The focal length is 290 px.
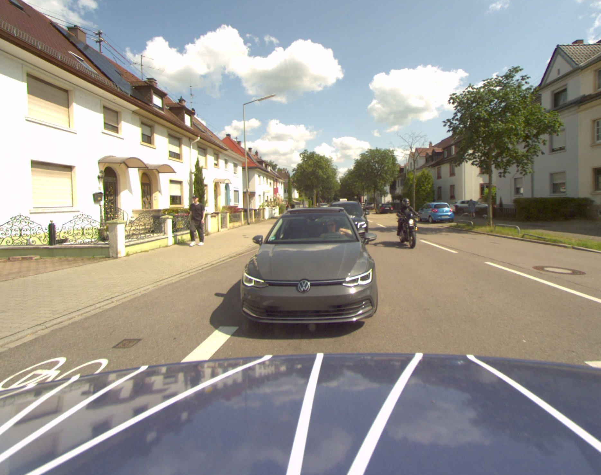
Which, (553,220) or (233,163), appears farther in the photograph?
(233,163)

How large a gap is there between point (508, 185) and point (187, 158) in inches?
1067

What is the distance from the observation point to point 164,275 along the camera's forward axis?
7276 millimetres

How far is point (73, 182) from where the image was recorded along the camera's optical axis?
453 inches

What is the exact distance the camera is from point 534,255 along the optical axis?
338 inches

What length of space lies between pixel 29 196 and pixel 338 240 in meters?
10.5

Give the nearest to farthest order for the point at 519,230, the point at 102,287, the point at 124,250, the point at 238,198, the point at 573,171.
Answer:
the point at 102,287
the point at 124,250
the point at 519,230
the point at 573,171
the point at 238,198

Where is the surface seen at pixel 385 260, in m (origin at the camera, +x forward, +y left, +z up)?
(8.18, -2.40, -0.63)

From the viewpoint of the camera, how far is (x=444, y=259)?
26.4ft

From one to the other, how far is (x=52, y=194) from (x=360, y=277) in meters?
12.1

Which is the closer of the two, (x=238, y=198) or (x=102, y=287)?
(x=102, y=287)

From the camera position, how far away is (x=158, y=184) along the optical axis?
16.8 meters

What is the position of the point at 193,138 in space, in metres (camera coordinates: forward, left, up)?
(20.19, 7.36, 6.92)

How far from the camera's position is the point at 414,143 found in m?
24.2

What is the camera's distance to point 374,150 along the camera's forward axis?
45.8 metres

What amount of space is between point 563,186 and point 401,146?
39.9 feet

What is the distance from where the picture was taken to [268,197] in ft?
156

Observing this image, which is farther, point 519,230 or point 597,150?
point 597,150

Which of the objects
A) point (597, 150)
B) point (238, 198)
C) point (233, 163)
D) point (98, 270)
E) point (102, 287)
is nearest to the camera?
point (102, 287)

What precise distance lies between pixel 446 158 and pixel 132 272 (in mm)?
41524

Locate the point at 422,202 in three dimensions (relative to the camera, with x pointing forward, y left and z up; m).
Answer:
(36.16, -15.69, 4.51)

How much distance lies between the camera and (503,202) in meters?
26.0

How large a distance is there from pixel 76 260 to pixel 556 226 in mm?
21251
